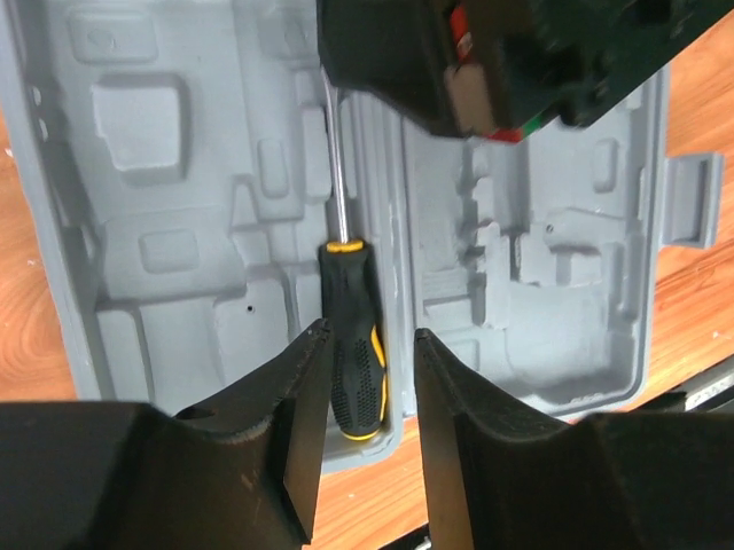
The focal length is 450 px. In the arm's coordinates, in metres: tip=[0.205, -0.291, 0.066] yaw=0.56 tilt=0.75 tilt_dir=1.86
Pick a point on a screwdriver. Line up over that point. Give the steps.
Screwdriver: at (350, 300)
Spot straight below the gripper: (355, 314)
Gap right in the picture ≈ -0.002 m
Gap up in the picture ≈ 0.005 m
Picture right, in the arm's axes = (cos(yaw), sin(yaw)) = (cos(0.56), sin(0.56)) = (0.847, 0.531)
Picture up, in the arm's axes = (-sin(yaw), cos(yaw)) = (-0.531, 0.847)
Move = gap right * picture right + gap up * picture up = -0.002 * (0.847, 0.531) + 0.005 * (-0.531, 0.847) = (-0.004, 0.003) m
Goal = tip + move = (0.205, -0.291) + (-0.004, 0.003) = (0.201, -0.288) m
Length of the move = sqrt((-0.004)^2 + 0.003^2) = 0.005 m
Lined up to begin with (within 0.02 m)? 0.005 < 0.02, so yes
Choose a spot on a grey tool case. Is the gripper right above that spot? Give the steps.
Grey tool case: at (166, 126)
Spot straight below the gripper: (355, 314)
Gap right in the picture ≈ -0.070 m
Gap up in the picture ≈ 0.070 m
Picture right, in the arm's axes = (cos(yaw), sin(yaw)) = (cos(0.56), sin(0.56)) = (0.847, 0.531)
Picture up, in the arm's axes = (-sin(yaw), cos(yaw)) = (-0.531, 0.847)
Move = gap right * picture right + gap up * picture up = -0.070 * (0.847, 0.531) + 0.070 * (-0.531, 0.847) = (-0.096, 0.022) m
Goal = tip + move = (0.205, -0.291) + (-0.096, 0.022) = (0.109, -0.269) m
Length of the move = sqrt((-0.096)^2 + 0.022^2) = 0.098 m
Lined up (within 0.02 m)? 0.098 >= 0.02, so no
